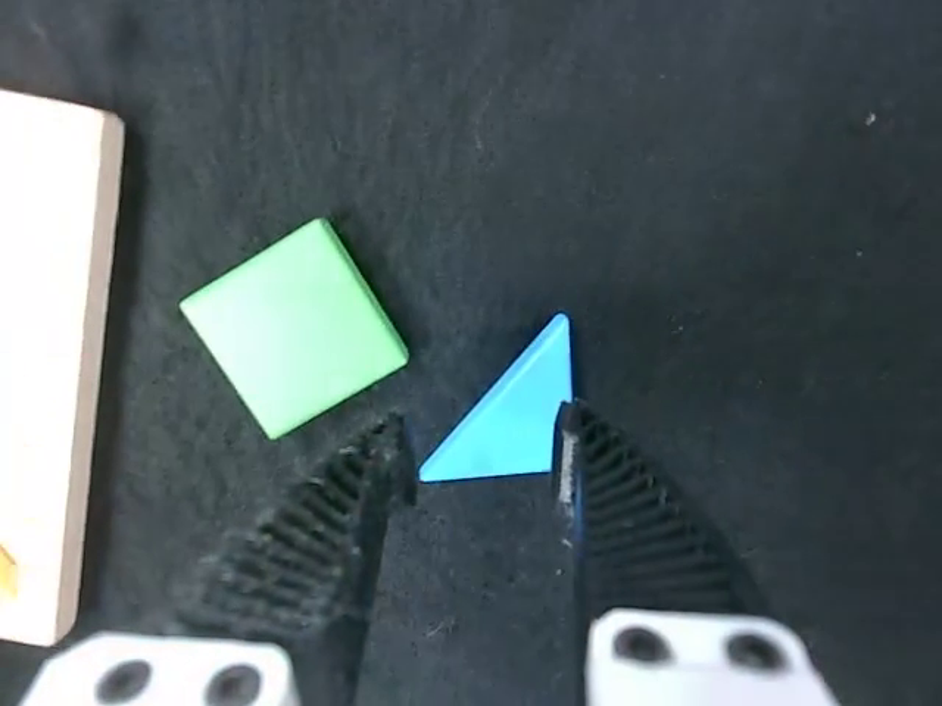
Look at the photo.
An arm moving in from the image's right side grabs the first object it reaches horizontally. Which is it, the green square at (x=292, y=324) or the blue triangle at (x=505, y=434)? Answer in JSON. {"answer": "the blue triangle"}
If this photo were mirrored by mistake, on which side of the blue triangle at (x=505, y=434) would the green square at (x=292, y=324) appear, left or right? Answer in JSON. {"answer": "right"}
